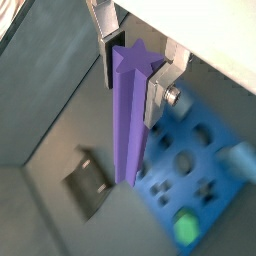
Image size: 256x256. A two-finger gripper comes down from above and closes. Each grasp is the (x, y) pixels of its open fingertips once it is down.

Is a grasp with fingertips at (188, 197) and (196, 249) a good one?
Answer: Yes

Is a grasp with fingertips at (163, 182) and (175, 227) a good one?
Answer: No

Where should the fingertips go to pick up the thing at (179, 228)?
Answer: [[171, 227], [200, 219]]

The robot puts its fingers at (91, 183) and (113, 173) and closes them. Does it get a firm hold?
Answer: Yes

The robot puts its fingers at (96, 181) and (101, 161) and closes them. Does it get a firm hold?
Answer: Yes

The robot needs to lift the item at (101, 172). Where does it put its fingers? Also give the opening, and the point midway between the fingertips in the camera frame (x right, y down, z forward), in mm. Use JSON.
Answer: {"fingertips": [[92, 175], [101, 157]], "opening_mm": 48, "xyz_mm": [-81, 84, 450]}

